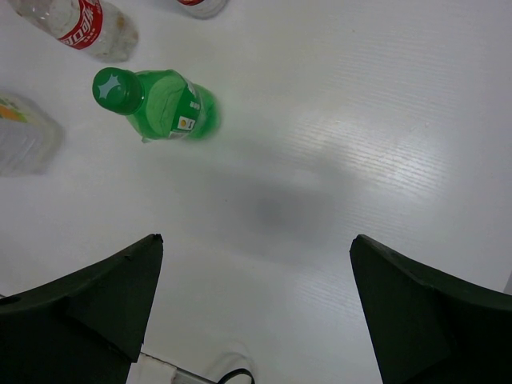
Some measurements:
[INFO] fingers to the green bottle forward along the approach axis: 5.7 inches
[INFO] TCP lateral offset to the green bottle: 3.0 inches left
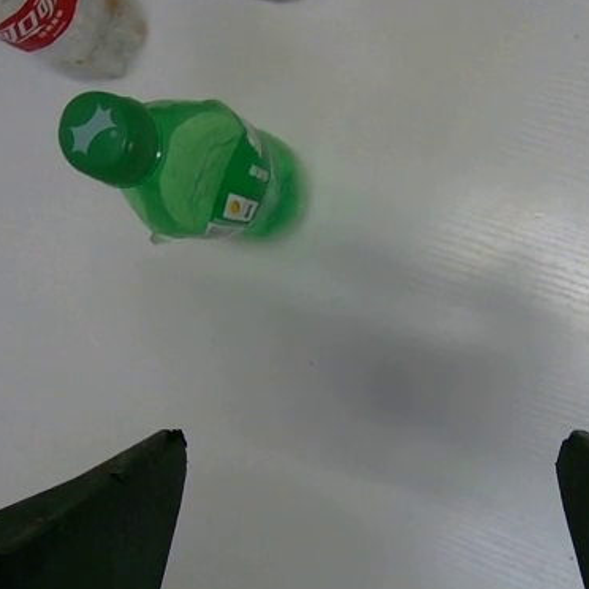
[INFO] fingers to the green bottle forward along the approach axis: 5.7 inches
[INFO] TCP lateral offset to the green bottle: 2.8 inches left
